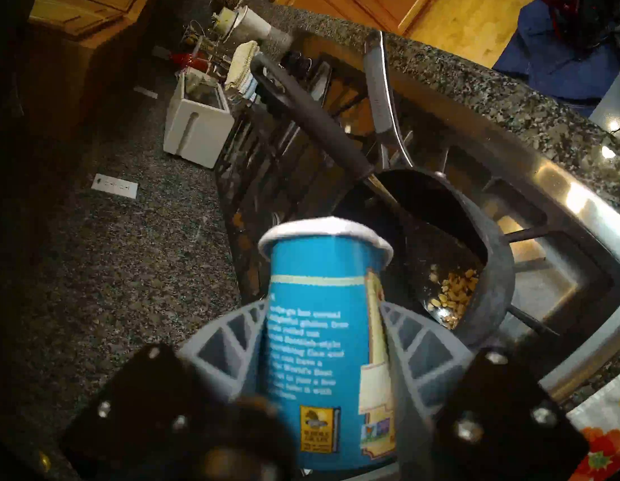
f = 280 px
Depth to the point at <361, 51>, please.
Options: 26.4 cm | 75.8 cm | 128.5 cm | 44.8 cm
44.8 cm
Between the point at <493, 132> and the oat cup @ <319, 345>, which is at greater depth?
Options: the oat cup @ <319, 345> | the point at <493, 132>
the point at <493, 132>
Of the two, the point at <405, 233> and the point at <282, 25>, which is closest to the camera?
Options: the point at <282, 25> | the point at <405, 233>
the point at <405, 233>
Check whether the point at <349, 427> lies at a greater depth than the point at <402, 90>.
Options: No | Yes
No
